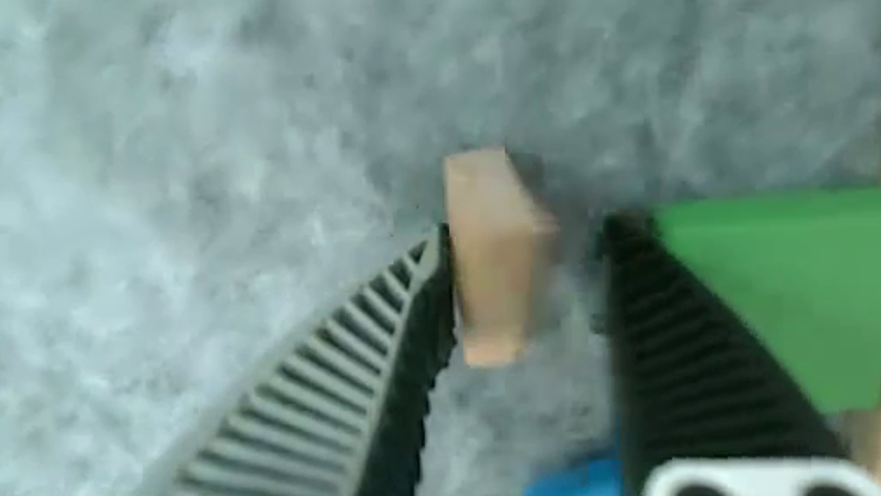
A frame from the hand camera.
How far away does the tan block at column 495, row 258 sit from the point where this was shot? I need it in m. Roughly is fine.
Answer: 0.10 m
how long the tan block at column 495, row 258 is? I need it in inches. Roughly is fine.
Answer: 1 in
